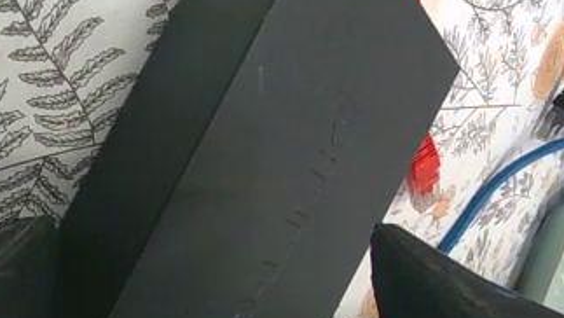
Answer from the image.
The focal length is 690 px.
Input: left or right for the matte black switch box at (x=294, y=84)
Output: right
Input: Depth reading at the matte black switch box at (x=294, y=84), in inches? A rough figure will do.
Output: 6
